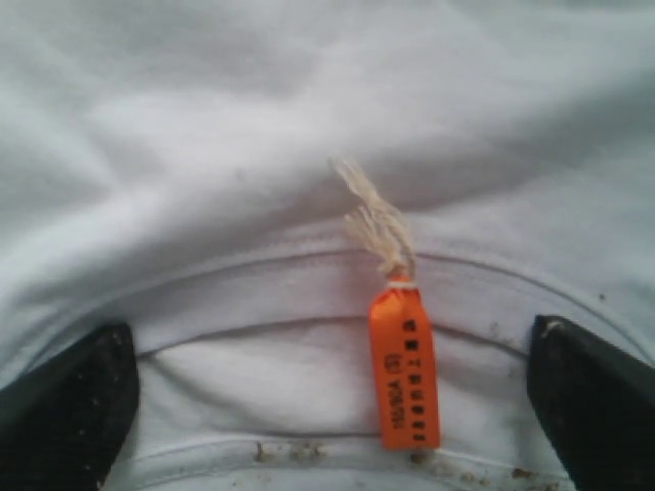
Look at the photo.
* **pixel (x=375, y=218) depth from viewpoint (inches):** 4.7
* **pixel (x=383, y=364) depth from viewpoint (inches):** 4.4
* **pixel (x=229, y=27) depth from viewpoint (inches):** 4.3
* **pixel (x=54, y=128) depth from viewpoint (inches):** 4.3
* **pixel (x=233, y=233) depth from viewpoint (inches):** 4.6
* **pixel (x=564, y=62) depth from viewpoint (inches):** 4.6
